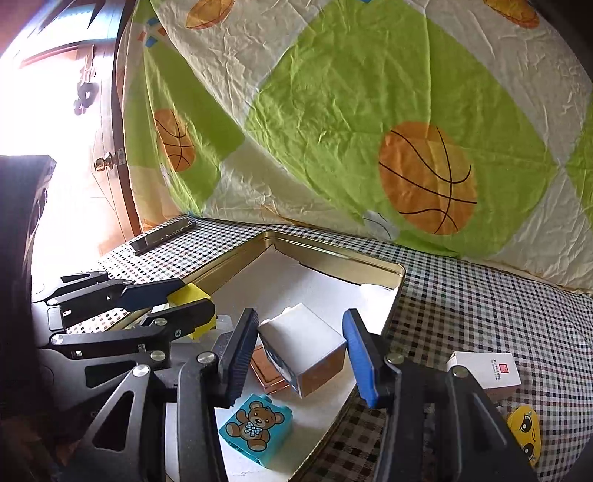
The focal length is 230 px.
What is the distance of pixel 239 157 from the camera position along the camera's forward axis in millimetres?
396

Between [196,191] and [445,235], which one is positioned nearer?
[445,235]

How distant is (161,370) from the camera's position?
0.068 m

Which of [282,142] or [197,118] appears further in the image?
[197,118]

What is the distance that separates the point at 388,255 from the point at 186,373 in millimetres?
331

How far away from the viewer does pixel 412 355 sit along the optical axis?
0.186 metres

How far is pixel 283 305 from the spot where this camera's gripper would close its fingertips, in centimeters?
12.3

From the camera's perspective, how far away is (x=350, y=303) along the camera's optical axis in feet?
0.818

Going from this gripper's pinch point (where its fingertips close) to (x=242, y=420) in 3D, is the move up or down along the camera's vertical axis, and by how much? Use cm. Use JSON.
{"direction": "down", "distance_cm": 6.4}

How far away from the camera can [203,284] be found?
0.805 feet

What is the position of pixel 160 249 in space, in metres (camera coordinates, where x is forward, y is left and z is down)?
(0.388, 0.273, -0.012)

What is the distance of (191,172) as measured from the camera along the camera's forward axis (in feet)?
1.438

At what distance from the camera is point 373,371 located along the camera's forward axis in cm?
6.8

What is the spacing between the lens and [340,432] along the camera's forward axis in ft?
0.422

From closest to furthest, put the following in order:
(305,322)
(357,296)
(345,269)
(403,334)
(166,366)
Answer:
(166,366), (305,322), (403,334), (357,296), (345,269)

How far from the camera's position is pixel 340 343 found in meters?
0.102

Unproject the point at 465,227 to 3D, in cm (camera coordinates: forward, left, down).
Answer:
(26.8, -24.3, -4.1)

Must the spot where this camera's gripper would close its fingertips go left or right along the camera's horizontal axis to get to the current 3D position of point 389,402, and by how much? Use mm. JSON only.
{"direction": "right", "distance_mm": 28}

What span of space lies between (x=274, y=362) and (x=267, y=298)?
0.146 meters

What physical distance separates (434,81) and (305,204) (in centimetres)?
29.7

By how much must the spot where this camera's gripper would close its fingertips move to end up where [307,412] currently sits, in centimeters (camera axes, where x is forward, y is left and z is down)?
(1.2, -0.5, 8.1)

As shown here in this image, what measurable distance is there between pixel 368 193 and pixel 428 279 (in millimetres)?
152

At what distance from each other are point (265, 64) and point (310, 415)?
0.444 metres

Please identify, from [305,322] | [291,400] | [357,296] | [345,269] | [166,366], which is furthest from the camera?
[345,269]

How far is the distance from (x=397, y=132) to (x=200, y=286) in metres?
0.316

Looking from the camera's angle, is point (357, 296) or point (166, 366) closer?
point (166, 366)

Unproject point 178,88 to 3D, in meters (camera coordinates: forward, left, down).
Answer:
(0.346, 0.265, -0.365)
